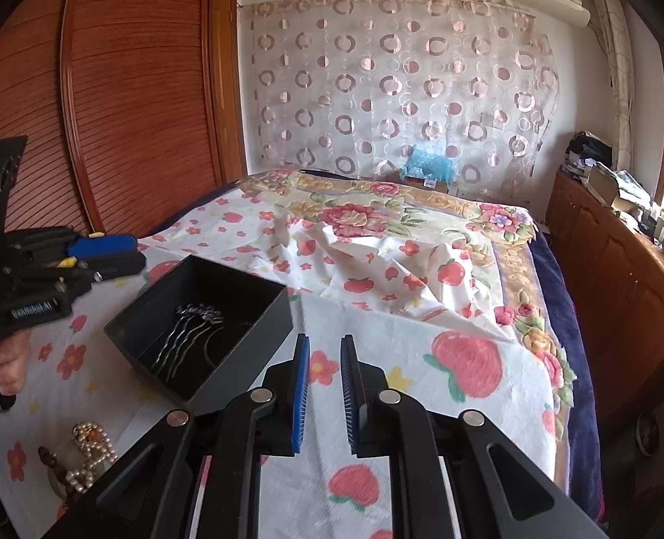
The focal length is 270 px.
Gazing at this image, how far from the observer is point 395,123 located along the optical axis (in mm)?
1680

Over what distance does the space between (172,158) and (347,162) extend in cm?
132.9

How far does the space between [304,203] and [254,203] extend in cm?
21.8

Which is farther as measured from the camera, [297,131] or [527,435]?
[297,131]

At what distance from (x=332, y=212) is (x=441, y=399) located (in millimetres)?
962

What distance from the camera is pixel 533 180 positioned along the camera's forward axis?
147.6 centimetres

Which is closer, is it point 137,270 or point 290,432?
point 290,432

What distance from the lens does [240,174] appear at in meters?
2.164

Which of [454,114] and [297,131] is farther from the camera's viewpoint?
[297,131]

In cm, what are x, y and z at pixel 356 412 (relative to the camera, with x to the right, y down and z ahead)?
(0.8, 4.4, 7.5)

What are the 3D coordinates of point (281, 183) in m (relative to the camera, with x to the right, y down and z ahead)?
(-0.247, -0.421, 1.276)

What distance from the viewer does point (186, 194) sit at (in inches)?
42.34

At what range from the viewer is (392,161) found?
1.853 meters

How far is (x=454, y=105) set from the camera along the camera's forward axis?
1460 millimetres

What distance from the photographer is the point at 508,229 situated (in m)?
0.968

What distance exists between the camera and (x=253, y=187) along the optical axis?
47.39 inches

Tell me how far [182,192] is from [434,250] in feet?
3.419
